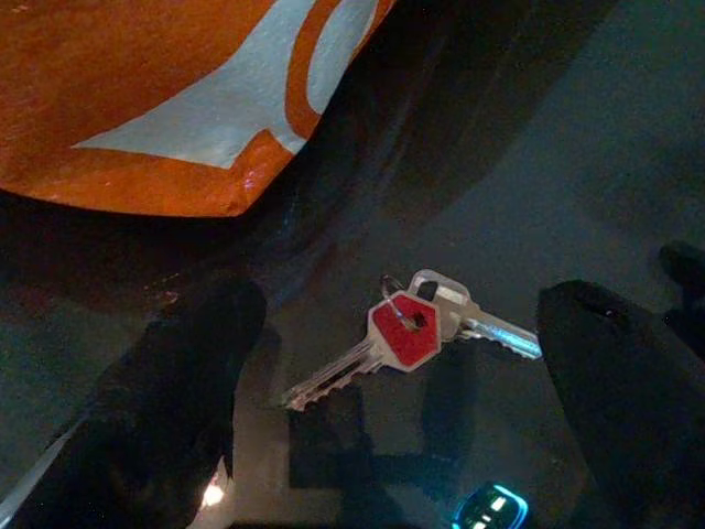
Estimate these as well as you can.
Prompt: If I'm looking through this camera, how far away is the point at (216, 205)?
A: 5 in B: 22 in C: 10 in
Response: A

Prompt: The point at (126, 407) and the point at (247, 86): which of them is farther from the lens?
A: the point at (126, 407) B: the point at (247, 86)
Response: B

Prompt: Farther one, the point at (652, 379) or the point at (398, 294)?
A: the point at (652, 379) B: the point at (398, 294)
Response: B

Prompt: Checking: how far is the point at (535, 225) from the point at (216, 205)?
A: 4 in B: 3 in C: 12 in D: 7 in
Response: A

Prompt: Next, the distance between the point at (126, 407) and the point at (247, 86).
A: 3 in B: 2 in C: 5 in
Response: A

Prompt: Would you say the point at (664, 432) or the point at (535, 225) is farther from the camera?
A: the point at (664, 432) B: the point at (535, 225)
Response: B

